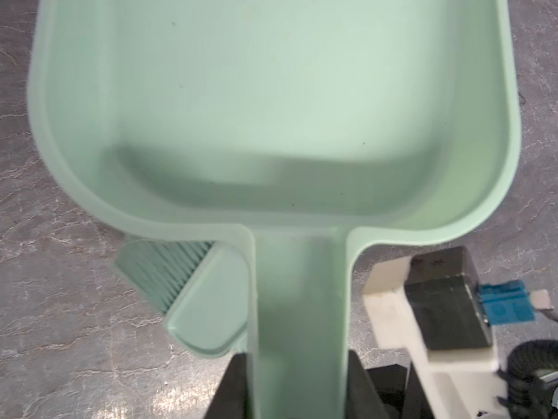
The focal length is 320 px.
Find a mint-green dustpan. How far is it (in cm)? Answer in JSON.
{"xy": [273, 76], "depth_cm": 11.5}
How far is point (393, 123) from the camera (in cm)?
12.0
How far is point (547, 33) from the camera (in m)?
0.596
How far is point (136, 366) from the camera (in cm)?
29.7
